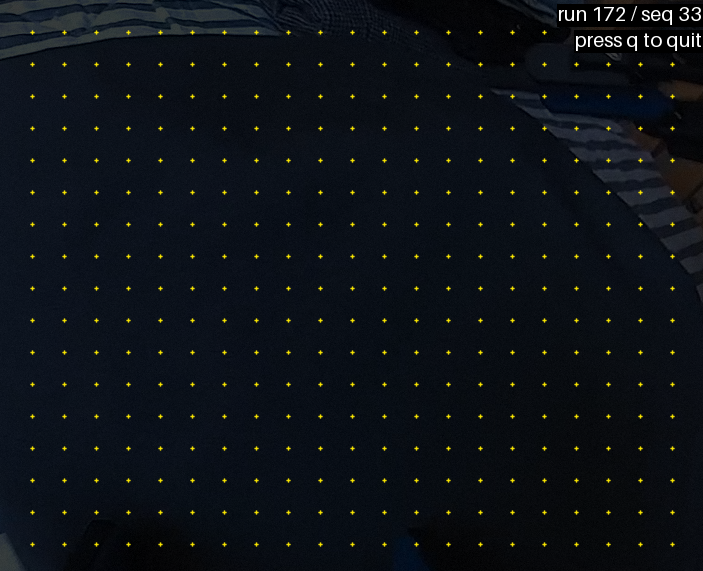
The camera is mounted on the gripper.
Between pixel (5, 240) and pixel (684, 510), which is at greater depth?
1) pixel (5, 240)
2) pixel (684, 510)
2
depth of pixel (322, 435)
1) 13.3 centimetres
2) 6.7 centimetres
1
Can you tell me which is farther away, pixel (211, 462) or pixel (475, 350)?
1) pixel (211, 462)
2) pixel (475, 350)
2
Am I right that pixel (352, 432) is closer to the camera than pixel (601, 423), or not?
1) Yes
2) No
1
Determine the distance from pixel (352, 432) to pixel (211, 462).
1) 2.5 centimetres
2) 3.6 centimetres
2
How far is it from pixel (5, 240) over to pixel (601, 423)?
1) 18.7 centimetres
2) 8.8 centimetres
1
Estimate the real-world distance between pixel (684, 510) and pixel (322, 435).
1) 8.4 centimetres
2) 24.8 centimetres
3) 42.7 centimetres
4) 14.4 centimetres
4
